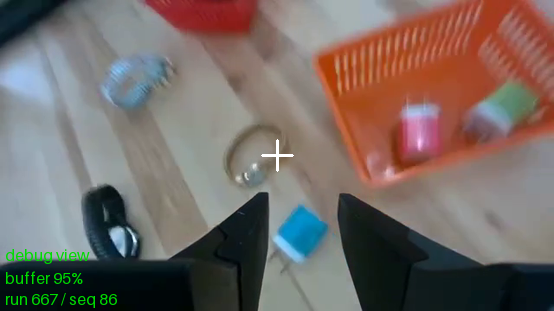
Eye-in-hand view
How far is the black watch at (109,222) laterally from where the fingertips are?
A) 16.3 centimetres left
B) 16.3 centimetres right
A
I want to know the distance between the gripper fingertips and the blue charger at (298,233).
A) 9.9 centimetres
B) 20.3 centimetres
A
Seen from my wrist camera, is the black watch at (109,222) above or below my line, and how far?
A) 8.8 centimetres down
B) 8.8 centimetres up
A
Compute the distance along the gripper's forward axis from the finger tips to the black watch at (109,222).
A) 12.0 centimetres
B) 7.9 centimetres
A
